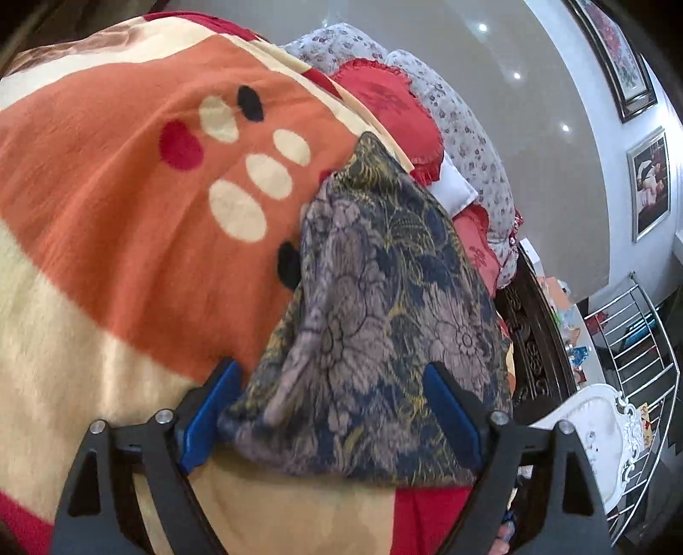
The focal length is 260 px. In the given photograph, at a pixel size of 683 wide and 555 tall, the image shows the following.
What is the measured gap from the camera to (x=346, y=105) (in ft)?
0.906

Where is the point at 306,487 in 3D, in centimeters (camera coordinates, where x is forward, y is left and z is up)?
(9.8, 1.2, -9.2)

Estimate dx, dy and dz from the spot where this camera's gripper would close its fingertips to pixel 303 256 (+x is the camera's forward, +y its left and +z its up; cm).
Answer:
(2.1, 1.6, 5.5)

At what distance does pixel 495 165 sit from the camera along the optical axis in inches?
30.56

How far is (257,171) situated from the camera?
5.62 inches

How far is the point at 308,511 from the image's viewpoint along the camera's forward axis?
9.1 cm

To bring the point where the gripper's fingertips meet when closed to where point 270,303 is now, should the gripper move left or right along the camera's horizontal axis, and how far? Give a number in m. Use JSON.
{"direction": "left", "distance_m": 0.030}

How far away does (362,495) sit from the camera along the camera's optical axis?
0.115 meters

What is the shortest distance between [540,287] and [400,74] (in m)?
1.203

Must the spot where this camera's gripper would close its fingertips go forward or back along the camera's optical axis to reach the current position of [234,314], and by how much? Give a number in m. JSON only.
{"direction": "back", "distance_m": 0.023}

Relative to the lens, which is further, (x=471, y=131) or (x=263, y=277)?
(x=471, y=131)

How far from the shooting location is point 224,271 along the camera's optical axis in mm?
110

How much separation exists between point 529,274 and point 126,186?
158.7 cm

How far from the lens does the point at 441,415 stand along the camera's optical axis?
0.089 metres

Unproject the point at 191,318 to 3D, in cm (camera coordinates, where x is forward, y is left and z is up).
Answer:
(9.1, 5.4, -1.0)

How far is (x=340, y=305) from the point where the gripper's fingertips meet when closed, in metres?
0.033

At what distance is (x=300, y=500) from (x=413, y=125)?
739 mm

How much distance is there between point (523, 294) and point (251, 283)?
1472 millimetres

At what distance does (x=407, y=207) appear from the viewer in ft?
0.761

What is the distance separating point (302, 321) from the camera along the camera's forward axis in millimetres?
126

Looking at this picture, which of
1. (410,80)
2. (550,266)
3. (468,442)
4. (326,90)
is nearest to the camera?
(468,442)

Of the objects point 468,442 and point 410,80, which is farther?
point 410,80

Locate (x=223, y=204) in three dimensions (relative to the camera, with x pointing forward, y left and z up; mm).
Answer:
(118, 54, 44)

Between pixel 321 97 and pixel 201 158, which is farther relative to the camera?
pixel 321 97

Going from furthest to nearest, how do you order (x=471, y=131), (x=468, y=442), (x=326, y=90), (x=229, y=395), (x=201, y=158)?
1. (x=471, y=131)
2. (x=326, y=90)
3. (x=201, y=158)
4. (x=229, y=395)
5. (x=468, y=442)

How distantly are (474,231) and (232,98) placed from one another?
963 mm

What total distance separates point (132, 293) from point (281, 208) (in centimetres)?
10.2
